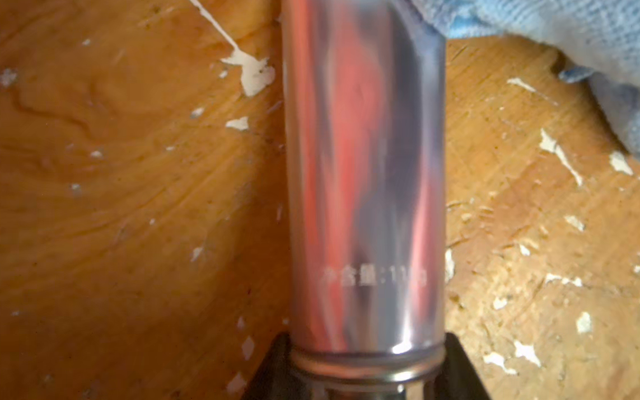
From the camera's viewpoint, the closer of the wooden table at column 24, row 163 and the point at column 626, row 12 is the point at column 626, row 12.
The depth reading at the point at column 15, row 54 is 0.096 m.
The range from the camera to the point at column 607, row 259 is 0.116 m.
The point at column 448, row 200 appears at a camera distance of 0.109 m.
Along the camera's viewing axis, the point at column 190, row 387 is 0.102 m out.
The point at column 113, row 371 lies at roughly 0.100 m from the camera.
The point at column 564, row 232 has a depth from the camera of 0.114 m.
